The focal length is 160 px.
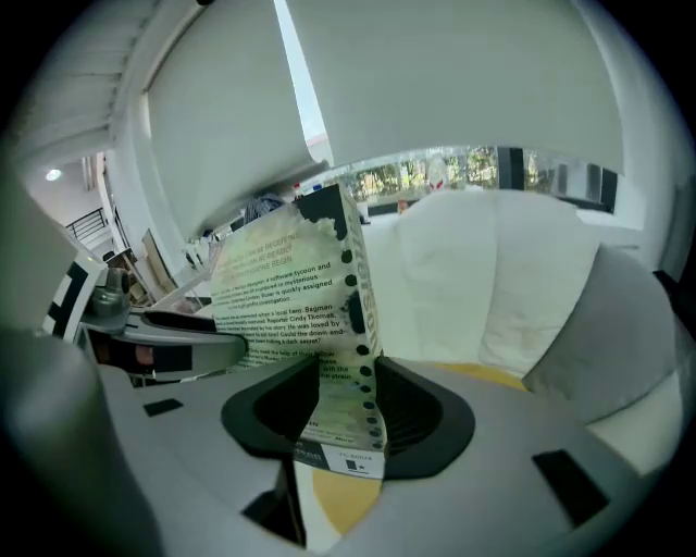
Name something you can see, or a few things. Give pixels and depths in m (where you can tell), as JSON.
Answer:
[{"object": "cushion", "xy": [496, 375]}, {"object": "book", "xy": [288, 294], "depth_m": 0.112}]

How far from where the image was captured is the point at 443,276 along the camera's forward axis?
306 millimetres

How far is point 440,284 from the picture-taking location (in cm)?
30.7

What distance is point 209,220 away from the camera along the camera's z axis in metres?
1.008

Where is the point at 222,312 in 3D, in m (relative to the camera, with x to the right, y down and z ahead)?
(-0.117, 0.038, 0.133)

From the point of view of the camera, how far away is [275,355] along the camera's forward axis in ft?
0.375

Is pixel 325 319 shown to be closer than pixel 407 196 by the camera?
Yes

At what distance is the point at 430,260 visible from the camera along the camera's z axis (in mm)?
322

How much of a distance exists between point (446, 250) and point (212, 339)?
386mm

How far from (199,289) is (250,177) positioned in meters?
1.173

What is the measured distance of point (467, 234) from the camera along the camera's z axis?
0.941ft

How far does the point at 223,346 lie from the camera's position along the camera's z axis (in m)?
0.103

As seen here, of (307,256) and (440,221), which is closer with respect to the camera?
(307,256)

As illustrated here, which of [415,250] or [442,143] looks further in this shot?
[442,143]

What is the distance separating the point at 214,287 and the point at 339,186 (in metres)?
0.150

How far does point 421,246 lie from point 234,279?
0.341m

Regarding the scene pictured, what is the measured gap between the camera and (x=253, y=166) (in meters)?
0.671

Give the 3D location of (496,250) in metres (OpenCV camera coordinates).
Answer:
(0.298, -0.045, 0.251)
